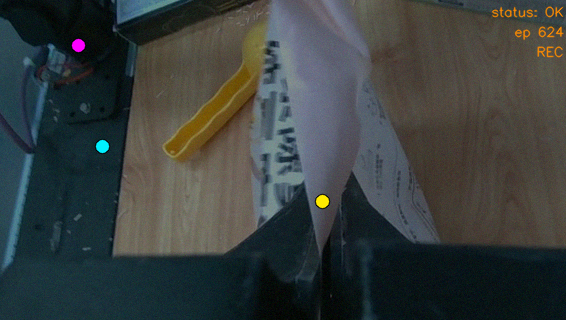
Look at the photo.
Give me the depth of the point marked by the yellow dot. About 9.5 centimeters.
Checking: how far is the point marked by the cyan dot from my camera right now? About 49.9 centimeters.
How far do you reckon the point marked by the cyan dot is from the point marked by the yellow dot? About 45.2 centimeters.
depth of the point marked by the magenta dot About 48.9 centimeters.
